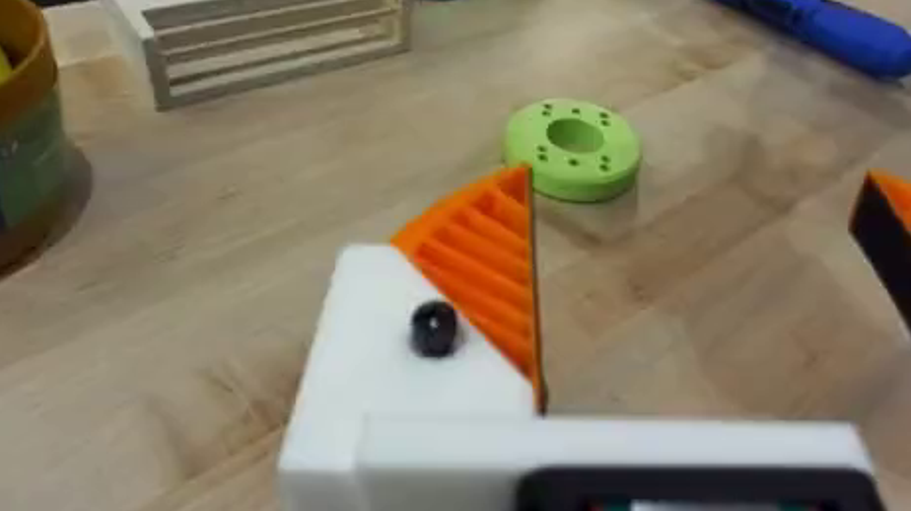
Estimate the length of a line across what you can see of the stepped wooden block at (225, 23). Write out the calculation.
True size ≈ 19.1 cm
Endpoints: (117, 37), (408, 1)
Size in pixels = sqrt((408 - 117)^2 + (37 - 1)^2) = 293 px
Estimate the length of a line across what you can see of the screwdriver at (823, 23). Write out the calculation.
True size ≈ 4.2 cm
Endpoints: (813, 47), (834, 2)
Size in pixels = sqrt((834 - 813)^2 + (47 - 2)^2) = 50 px
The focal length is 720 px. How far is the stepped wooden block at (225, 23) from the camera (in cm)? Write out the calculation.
Depth = focal length * true size / size in pixels = 720 * 19.1 / 293 = 46.9 cm
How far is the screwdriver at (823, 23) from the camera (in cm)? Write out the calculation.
Depth = focal length * true size / size in pixels = 720 * 4.2 / 50 = 60.5 cm
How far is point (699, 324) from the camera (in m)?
0.377
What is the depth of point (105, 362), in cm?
31.1
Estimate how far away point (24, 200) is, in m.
0.327
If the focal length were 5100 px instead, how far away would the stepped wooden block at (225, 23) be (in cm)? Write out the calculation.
Depth = focal length * true size / size in pixels = 5100 * 19.1 / 293 = 332.5 cm
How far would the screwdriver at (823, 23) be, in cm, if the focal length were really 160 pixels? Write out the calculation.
Depth = focal length * true size / size in pixels = 160 * 4.2 / 50 = 13.4 cm
